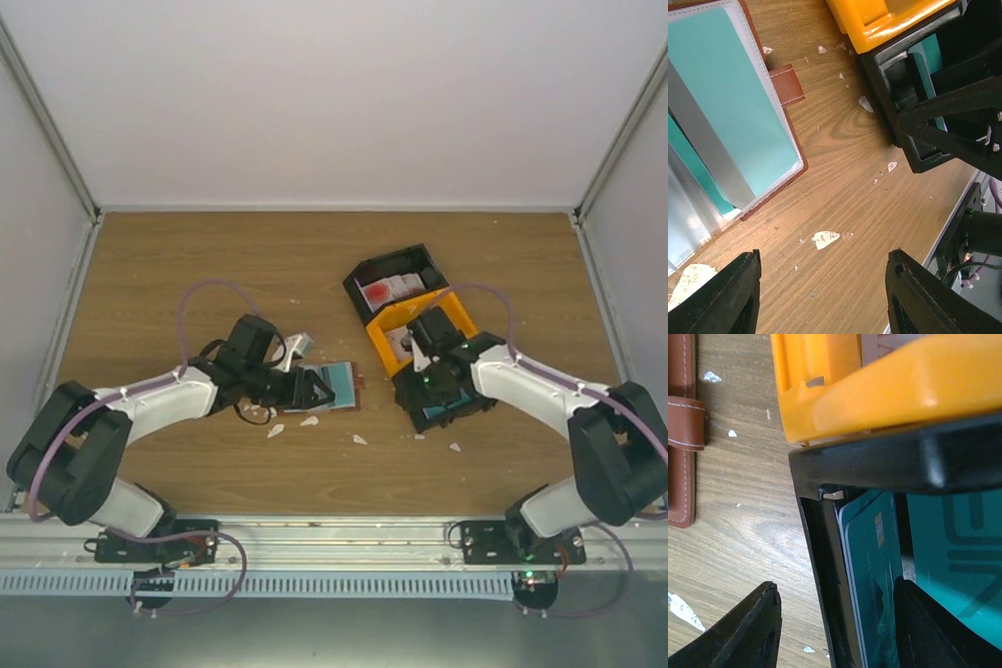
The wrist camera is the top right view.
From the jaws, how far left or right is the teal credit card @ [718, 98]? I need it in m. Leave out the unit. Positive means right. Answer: -0.048
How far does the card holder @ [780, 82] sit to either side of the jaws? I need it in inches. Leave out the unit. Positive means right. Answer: -0.9
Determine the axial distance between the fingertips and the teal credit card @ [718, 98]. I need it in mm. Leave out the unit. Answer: 55
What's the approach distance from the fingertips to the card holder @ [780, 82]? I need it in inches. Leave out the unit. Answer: 3.4
